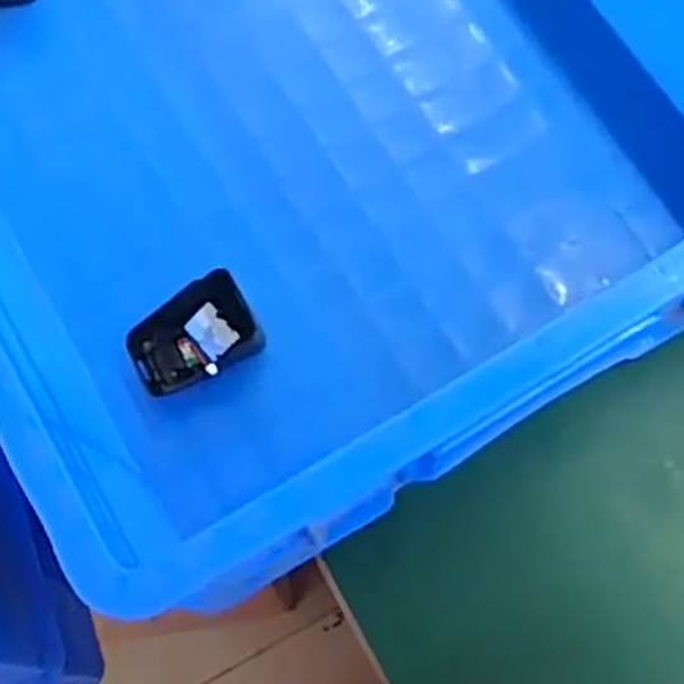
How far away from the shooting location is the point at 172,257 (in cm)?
54.1

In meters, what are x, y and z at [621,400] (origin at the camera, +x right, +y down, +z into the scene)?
(0.153, 0.032, 0.515)

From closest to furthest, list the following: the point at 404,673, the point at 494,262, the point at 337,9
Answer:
1. the point at 404,673
2. the point at 494,262
3. the point at 337,9

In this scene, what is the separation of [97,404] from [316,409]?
11.5cm

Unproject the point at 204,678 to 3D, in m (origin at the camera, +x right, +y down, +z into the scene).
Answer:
(-0.172, 0.420, 1.160)

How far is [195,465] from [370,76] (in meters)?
0.244

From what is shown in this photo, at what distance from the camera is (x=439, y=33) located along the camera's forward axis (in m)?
0.562

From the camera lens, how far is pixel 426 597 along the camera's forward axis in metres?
0.490

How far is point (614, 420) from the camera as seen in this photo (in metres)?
0.514

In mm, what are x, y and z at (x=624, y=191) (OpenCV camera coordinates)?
(155, -82, 531)

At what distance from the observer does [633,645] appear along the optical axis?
1.551 feet

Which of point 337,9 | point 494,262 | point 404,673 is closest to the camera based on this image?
point 404,673

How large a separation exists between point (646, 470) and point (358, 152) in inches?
9.33

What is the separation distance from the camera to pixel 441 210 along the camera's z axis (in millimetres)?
533

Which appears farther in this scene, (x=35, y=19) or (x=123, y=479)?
(x=35, y=19)

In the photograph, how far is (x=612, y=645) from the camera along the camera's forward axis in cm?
47.4

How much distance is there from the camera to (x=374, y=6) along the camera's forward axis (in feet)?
1.881

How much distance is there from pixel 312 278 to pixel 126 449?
0.448ft

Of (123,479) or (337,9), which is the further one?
(337,9)

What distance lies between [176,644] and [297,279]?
2.533 ft

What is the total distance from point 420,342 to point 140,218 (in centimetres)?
17.4

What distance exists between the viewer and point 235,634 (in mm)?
1183

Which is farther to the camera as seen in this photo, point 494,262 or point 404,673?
point 494,262
